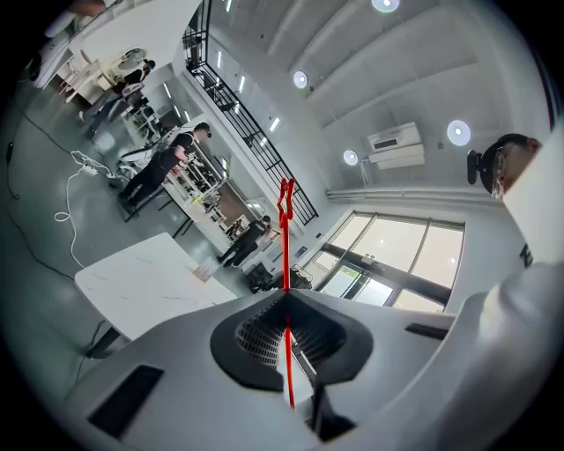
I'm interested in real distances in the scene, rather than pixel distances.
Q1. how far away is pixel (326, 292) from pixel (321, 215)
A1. 10.0 ft

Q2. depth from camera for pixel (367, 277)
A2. 8.6 ft

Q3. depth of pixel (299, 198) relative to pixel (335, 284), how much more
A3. 6.3 ft

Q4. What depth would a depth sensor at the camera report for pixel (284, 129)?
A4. 14.6 ft

